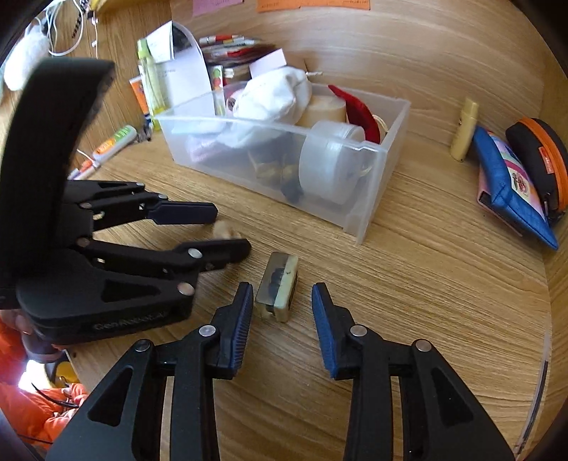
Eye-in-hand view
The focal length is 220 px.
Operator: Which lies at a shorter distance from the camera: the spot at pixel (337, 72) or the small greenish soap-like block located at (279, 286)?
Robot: The small greenish soap-like block located at (279, 286).
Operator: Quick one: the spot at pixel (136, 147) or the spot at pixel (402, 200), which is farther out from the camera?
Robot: The spot at pixel (136, 147).
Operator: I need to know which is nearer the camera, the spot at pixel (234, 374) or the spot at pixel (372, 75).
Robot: The spot at pixel (234, 374).
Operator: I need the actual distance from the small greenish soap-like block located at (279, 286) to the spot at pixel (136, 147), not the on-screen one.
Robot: 409 millimeters.
